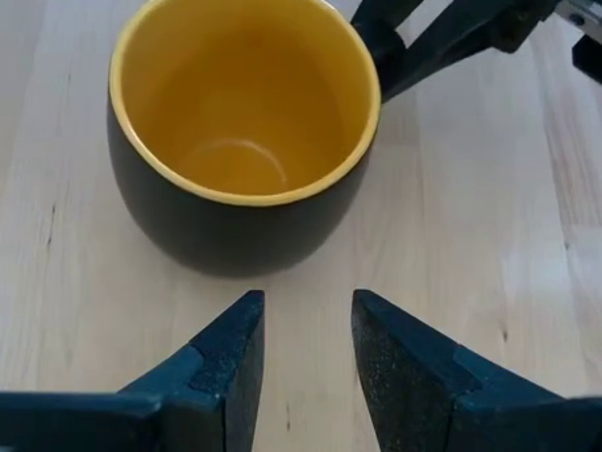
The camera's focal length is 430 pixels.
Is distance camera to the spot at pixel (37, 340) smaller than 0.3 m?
yep
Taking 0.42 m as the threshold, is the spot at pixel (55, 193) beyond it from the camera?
nope
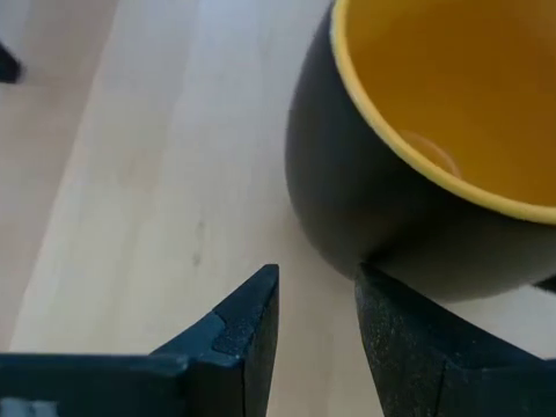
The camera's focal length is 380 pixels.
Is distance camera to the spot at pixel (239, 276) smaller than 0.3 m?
yep
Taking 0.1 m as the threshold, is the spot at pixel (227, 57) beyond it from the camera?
yep
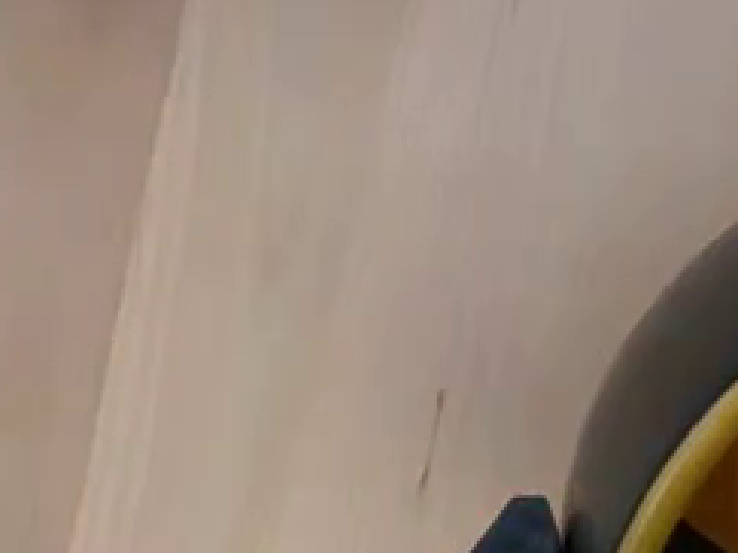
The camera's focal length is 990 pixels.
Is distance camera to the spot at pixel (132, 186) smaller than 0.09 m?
nope
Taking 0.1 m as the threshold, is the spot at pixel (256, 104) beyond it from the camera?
yep
